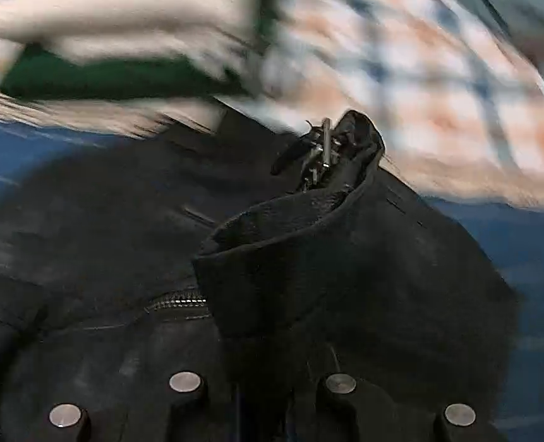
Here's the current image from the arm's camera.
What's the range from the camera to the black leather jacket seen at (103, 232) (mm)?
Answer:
263mm
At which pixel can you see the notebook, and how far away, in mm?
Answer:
not in view
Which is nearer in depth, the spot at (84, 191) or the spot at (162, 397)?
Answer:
the spot at (162, 397)
